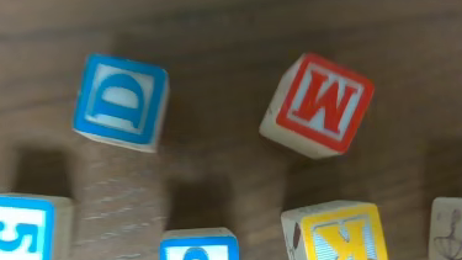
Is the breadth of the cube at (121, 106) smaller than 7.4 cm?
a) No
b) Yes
b)
